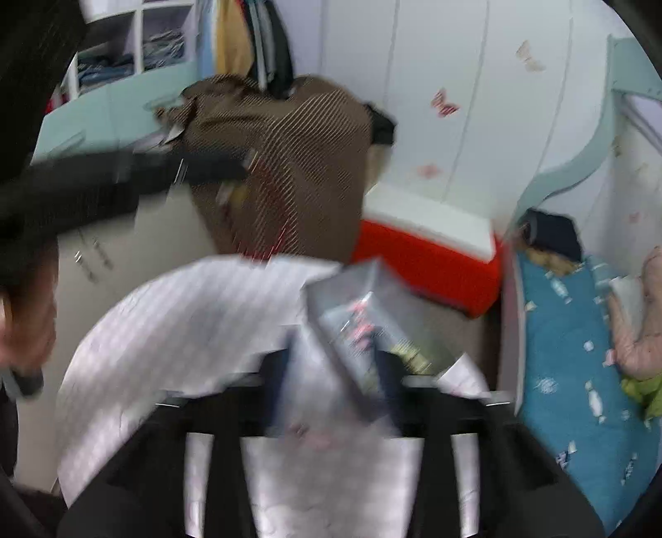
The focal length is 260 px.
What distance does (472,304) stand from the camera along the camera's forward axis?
106.8 cm

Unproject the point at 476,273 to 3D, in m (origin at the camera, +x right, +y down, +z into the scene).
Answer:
(0.619, 0.018, 0.961)

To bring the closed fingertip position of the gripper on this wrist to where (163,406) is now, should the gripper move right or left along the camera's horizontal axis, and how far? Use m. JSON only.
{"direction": "left", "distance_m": 0.053}

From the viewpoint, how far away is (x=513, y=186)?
94.3 cm

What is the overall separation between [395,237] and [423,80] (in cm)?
74.6

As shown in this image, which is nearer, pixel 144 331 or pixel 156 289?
pixel 144 331

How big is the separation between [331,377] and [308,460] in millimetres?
93

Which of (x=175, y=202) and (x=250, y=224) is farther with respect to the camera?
(x=175, y=202)

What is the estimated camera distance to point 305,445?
0.653 feet

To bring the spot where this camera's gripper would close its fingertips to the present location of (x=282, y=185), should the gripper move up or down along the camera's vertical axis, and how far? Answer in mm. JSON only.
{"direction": "up", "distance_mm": 244}

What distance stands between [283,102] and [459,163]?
2.708ft

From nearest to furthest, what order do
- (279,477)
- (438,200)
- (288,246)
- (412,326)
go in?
(279,477) < (412,326) < (288,246) < (438,200)

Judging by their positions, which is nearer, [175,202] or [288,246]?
[288,246]

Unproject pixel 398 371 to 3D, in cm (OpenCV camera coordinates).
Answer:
(2.3, 3.4, 7.9)

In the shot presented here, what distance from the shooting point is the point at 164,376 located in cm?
23.1

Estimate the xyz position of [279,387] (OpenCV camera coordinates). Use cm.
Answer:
(-1.7, 3.8, 7.5)

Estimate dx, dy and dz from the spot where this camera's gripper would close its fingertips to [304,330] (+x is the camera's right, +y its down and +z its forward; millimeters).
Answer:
(-32, 35, 164)

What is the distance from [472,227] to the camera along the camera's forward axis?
104.1 centimetres

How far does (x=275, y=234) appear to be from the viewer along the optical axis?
690 millimetres

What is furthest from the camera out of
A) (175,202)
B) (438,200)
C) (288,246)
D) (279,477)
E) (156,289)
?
(438,200)

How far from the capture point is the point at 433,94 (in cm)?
87.1

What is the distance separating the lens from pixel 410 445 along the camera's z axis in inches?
7.79

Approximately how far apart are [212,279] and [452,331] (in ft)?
3.61

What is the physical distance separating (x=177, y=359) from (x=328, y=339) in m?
0.19

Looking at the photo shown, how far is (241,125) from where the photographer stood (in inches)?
21.90

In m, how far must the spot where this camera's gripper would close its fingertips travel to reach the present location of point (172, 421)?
0.09

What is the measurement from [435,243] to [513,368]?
595 millimetres
